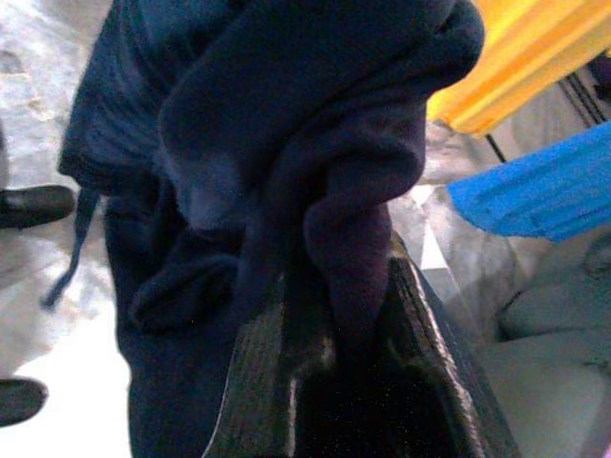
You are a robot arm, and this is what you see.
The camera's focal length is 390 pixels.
[request] The point at column 567, row 276 and the point at column 206, row 188: which one is nearer to the camera?
A) the point at column 567, row 276
B) the point at column 206, row 188
[reply] B)
[request] Let me know the depth of the point at column 407, row 272.
A) 288 millimeters
B) 137 millimeters
C) 31 millimeters
D) 66 millimeters
[reply] D)
[request] How far from the point at column 416, row 250 is the point at column 312, row 159?
A) 10429 millimeters
B) 1014 millimeters
C) 2204 millimeters
D) 4795 millimeters
[reply] B)
[request] farther from camera: the point at column 57, row 83 or the point at column 416, row 250?
A) the point at column 416, row 250
B) the point at column 57, row 83
[reply] A)
[request] If you stretched a string from the point at column 567, row 276 straight to the point at column 57, row 83, how long would it be?
A) 1978 millimeters
B) 1244 millimeters
[reply] B)
[request] Depth of the point at column 312, row 159 from the viewer?
A) 35 millimeters
B) 18 millimeters
C) 68 millimeters
[reply] C)
